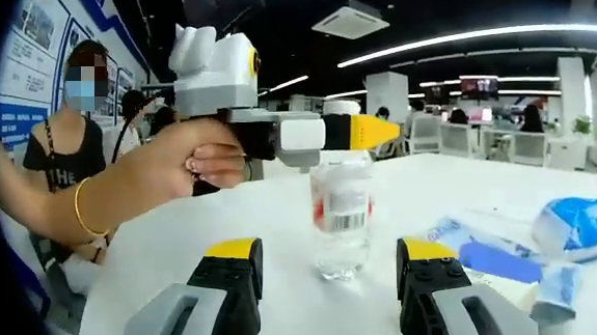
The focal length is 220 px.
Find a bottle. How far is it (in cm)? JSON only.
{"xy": [341, 177], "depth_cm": 18.3}
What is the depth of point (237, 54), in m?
0.147
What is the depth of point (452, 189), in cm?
47.2
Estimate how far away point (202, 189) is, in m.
0.160
